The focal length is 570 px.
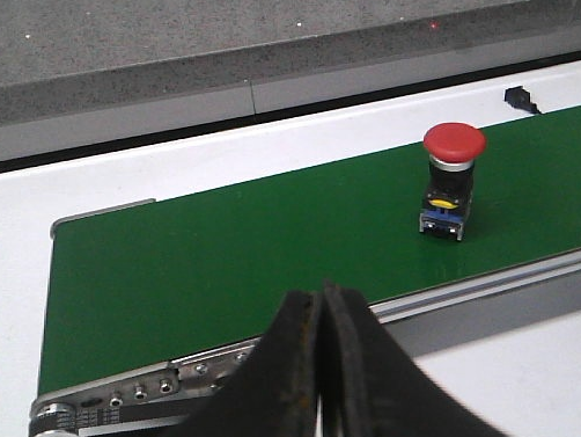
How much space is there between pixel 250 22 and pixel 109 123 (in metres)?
0.185

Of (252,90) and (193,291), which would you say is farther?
(252,90)

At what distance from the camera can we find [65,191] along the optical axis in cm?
58.3

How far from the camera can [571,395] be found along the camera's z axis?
37.2 centimetres

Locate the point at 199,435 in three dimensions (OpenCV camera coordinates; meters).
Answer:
(-0.010, 0.025, 0.068)

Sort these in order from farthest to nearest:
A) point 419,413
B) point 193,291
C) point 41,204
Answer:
point 41,204, point 193,291, point 419,413

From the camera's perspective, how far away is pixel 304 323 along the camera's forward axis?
0.337 feet

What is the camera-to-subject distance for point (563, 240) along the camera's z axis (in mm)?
379

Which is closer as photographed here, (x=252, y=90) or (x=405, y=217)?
(x=405, y=217)

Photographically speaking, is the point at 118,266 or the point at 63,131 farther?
the point at 63,131

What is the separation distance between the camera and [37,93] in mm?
569

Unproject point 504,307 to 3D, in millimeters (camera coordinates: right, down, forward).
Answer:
(151, 63, 400)

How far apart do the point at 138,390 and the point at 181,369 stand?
0.026 meters

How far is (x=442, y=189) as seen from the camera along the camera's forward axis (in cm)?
36.0

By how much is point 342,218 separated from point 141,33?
341mm

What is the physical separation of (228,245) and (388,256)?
0.375 feet

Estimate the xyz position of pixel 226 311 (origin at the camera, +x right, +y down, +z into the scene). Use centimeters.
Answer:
(-4.1, 5.9, 36.7)

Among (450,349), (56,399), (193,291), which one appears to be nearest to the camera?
(56,399)

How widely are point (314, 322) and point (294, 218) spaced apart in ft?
1.052

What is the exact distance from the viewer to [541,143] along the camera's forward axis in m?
0.456

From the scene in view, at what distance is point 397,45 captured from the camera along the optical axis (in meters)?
0.606

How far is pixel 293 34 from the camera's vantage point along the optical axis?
583 millimetres

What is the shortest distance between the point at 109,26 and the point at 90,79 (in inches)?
3.87
